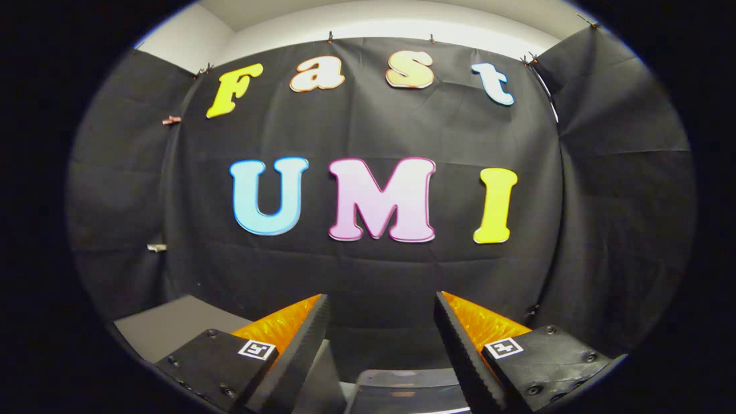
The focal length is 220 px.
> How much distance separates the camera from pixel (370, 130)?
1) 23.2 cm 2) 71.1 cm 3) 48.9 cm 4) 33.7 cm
2
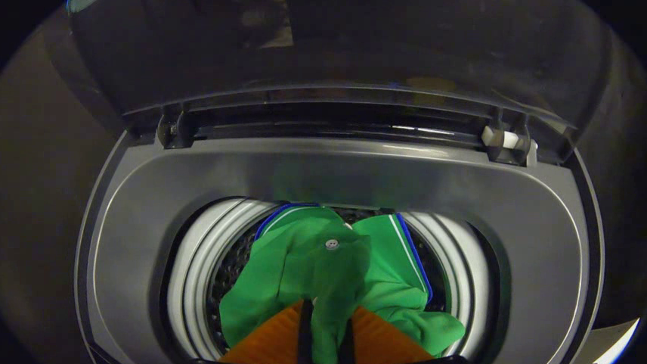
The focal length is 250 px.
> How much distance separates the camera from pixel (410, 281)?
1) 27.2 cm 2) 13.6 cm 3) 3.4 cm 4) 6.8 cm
2
